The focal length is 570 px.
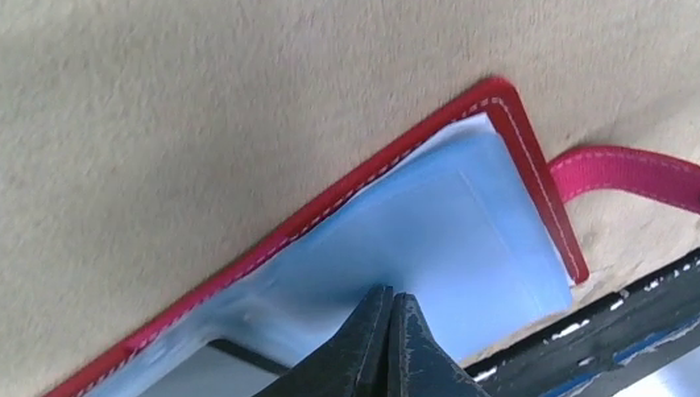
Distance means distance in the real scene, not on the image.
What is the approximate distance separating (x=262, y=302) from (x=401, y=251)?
0.114 feet

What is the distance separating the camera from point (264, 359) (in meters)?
0.148

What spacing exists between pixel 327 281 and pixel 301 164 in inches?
1.39

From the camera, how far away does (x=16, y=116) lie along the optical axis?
9.0 centimetres

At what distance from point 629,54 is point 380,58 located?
6.7 cm

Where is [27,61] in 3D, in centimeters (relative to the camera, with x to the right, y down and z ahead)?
(-4.4, -1.9, 8.5)

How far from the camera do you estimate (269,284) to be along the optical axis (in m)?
0.132

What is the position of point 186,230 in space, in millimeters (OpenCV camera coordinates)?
(-32, 6, 117)

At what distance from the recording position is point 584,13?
0.381ft

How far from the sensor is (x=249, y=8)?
90mm

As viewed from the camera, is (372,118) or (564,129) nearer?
(372,118)

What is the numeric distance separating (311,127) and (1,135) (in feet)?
0.159

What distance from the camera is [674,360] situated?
321mm

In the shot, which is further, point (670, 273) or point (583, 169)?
point (670, 273)

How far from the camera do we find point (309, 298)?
0.140 m

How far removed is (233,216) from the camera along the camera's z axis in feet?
0.389

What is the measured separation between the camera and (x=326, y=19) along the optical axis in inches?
3.78

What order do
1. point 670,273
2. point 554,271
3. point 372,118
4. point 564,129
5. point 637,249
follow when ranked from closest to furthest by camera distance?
point 372,118 → point 564,129 → point 554,271 → point 637,249 → point 670,273

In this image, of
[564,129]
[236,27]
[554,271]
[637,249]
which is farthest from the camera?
[637,249]

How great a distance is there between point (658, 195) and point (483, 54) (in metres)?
0.069

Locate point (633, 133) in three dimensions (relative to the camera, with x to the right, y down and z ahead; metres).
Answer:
(0.081, -0.019, 0.153)

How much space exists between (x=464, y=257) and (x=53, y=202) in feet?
0.310

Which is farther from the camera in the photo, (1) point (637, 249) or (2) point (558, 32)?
(1) point (637, 249)
